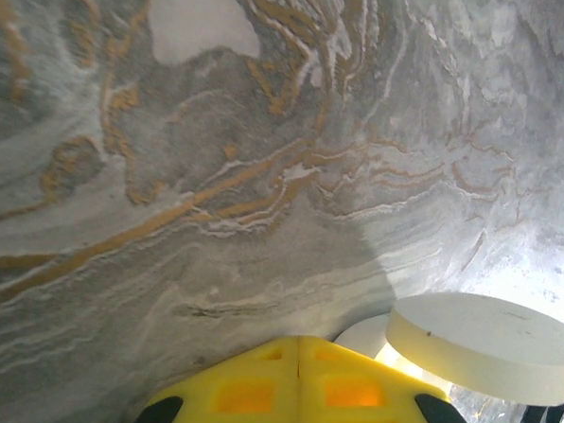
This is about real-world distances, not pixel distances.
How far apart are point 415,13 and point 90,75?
9.0 centimetres

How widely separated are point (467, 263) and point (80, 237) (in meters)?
0.15

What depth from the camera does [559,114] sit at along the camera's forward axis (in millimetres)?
212

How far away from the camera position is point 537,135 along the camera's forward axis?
0.628 feet

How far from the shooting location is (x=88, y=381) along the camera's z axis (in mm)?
63

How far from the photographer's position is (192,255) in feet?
0.23

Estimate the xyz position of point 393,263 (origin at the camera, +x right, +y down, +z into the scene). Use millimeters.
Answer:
(36, 17, 120)

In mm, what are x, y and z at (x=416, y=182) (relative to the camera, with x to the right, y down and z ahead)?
(44, -10, 121)

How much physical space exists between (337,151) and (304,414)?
0.196ft

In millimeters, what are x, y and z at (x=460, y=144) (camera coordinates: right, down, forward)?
(66, -25, 136)

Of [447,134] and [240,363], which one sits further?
[447,134]

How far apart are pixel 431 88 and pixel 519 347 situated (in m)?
0.08

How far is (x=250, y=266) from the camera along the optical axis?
81 mm

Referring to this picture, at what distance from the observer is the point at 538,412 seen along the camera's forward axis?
300 mm

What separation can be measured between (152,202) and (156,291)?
0.02m

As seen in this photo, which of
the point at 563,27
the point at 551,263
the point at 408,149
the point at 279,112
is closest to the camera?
the point at 279,112

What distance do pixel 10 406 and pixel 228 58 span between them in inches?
2.64

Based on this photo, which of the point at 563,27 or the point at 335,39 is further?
the point at 563,27

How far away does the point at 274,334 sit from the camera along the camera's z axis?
0.09 meters

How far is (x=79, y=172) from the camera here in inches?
2.23

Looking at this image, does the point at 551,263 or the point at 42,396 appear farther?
the point at 551,263

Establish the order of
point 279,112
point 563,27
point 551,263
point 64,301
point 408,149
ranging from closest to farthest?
point 64,301 < point 279,112 < point 408,149 < point 563,27 < point 551,263

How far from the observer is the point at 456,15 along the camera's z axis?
0.390ft
